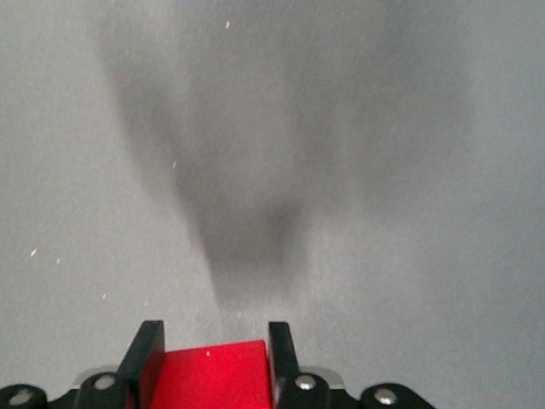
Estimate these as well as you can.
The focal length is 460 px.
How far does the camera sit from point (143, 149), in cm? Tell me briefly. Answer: The camera sees point (143, 149) at a depth of 18.8 cm.
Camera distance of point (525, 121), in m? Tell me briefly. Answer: Point (525, 121) lies at roughly 0.184 m from the camera.
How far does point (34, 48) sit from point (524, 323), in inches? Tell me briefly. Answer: The vector from point (524, 323) to point (34, 48) has a length of 9.4 in.
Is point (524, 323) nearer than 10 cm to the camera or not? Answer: Nope
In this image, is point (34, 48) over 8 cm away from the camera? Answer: Yep
